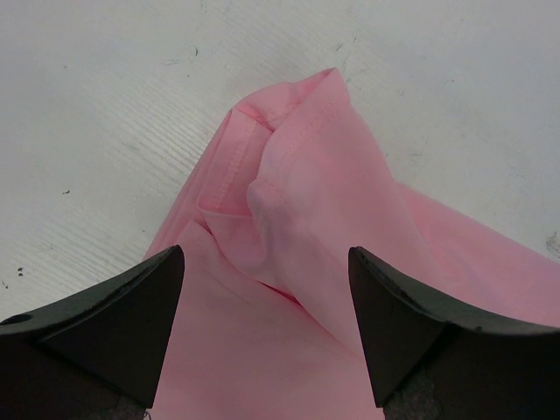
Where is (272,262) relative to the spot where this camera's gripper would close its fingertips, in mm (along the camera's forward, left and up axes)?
(55, -2, -11)

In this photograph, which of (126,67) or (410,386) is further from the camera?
(126,67)

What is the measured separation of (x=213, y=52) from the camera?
0.204 meters

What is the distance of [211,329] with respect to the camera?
20.6cm

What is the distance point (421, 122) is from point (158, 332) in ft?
0.674

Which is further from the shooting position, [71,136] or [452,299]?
[71,136]

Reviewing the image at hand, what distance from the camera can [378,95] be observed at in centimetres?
22.4

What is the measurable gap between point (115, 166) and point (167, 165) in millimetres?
29

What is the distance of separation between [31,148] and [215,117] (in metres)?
0.103

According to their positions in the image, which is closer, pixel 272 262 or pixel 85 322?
pixel 85 322

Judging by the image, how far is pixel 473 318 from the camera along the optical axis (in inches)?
2.81

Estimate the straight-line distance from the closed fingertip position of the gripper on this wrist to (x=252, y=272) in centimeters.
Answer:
5.9

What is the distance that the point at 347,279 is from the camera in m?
0.213

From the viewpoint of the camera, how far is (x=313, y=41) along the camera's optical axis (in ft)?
0.706

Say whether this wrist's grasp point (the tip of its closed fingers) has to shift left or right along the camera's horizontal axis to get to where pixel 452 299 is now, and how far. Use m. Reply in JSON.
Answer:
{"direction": "right", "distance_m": 0.050}

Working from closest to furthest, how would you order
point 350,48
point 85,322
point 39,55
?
point 85,322 → point 39,55 → point 350,48

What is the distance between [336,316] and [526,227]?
0.527ft

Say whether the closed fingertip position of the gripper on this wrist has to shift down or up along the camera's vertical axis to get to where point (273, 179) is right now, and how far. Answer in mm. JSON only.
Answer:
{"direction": "up", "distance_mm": 37}

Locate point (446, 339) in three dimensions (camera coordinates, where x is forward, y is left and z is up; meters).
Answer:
(0.063, -0.031, -0.023)

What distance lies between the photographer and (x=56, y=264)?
19.3 centimetres

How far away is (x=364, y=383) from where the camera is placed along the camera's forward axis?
225mm

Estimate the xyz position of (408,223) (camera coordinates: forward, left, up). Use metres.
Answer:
(0.226, -0.086, -0.006)

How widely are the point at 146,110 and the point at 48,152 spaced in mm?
59

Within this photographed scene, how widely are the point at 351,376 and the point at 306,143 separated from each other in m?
0.153

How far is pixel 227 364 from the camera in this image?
209 millimetres

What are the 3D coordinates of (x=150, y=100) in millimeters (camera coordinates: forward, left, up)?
(199, 74, 66)

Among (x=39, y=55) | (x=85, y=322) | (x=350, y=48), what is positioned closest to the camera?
(x=85, y=322)
